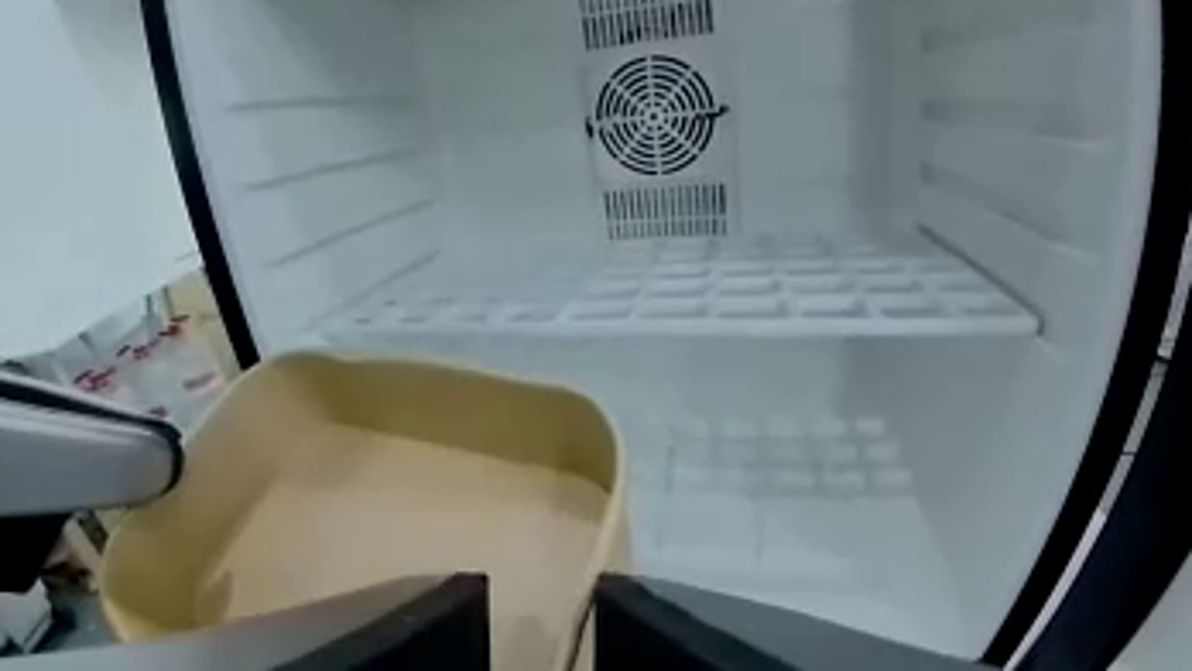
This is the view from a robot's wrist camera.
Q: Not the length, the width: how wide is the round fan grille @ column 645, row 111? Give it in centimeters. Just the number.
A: 8.1
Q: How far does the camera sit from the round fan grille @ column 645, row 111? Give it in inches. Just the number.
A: 13.0
